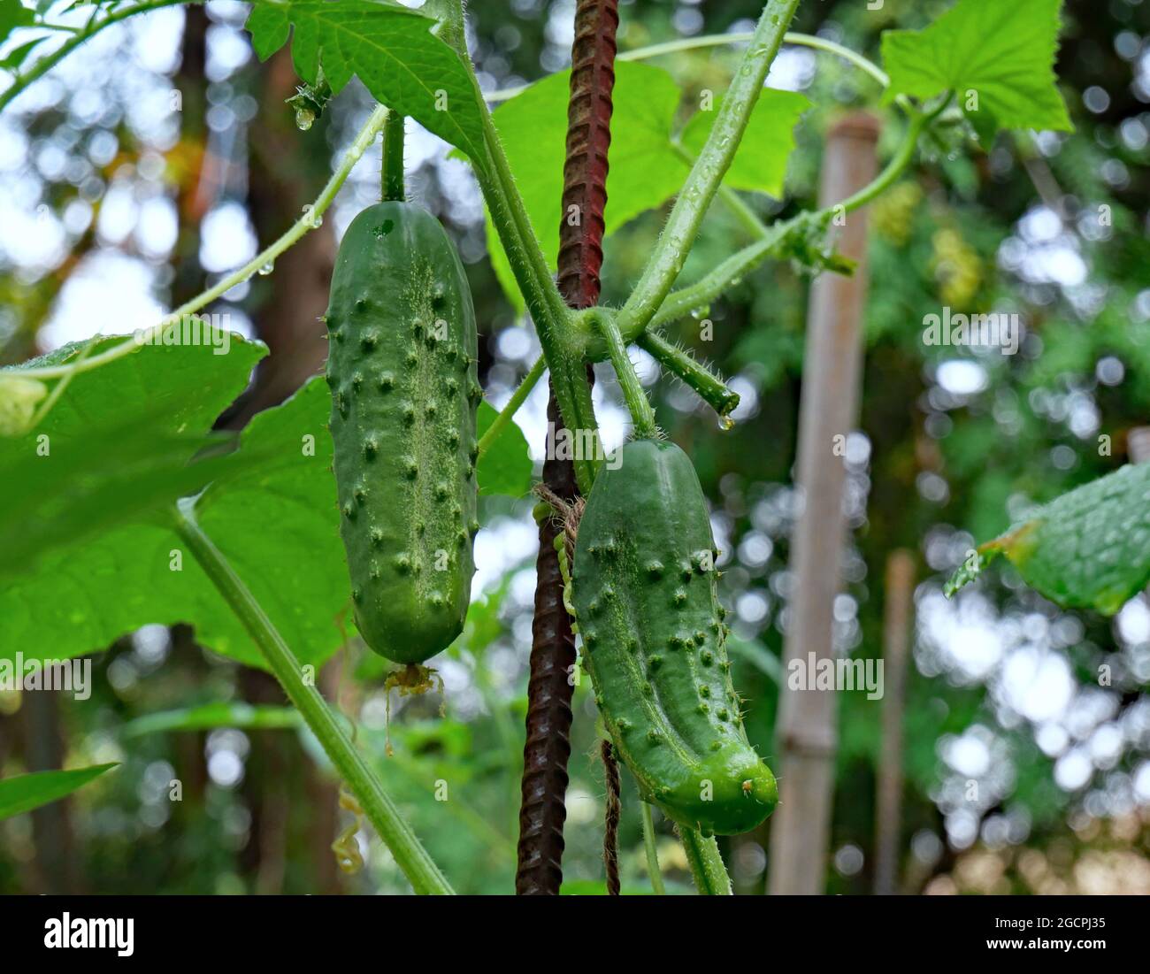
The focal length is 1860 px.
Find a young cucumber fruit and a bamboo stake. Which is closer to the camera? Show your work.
Young cucumber fruit: pixel (402, 426), depth ≈ 44.1 cm
Bamboo stake: pixel (821, 521), depth ≈ 78.0 cm
Depths: 44.1 < 78.0
Closer to the camera: young cucumber fruit
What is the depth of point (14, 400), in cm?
44.6
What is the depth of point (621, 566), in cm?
44.3
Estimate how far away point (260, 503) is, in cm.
59.2
